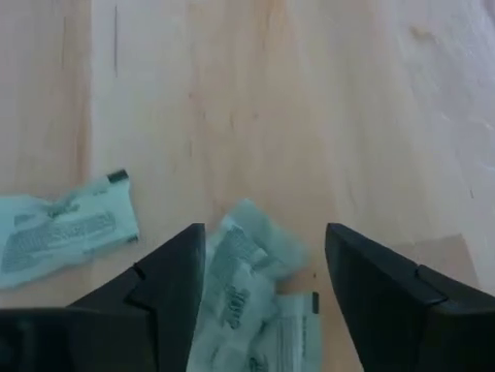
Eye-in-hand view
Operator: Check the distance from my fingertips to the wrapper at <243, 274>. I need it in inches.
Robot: From the fingertips, the distance to the wrapper at <243, 274> comes to 0.7 in.
